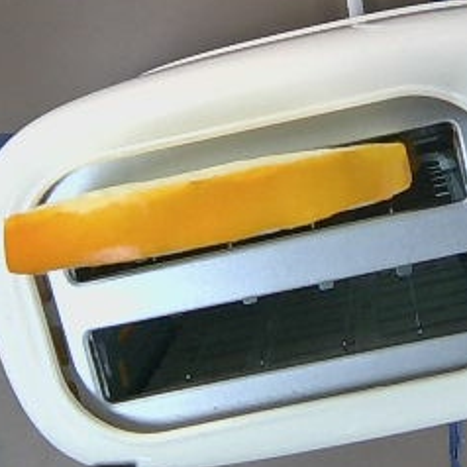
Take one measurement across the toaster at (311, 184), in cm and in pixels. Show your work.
Physical span ≈ 13.3 cm
Opposite edges: (279, 36), (368, 438)
Apparent span = √((368 - 279)² + (438 - 36)²) = 412 px
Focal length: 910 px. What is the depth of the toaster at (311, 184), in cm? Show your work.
Depth = focal length × physical span / apparent span = 910 × 13.3 / 412 = 29.4 cm
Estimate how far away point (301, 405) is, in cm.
29.3
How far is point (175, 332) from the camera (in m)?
0.361
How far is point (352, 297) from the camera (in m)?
0.337
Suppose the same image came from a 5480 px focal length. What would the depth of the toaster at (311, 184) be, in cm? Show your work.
Depth = focal length × physical span / apparent span = 5480 × 13.3 / 412 = 176.9 cm
